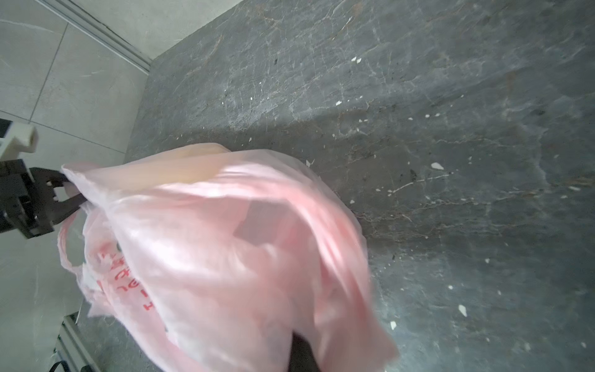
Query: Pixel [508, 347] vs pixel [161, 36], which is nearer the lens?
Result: pixel [508, 347]
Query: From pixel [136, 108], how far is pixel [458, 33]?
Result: around 82.0 cm
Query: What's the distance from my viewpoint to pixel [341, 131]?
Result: around 23.9 cm
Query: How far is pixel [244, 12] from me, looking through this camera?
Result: around 41.1 cm
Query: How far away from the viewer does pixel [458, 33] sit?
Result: around 19.6 cm
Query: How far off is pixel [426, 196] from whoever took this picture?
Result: around 18.0 cm
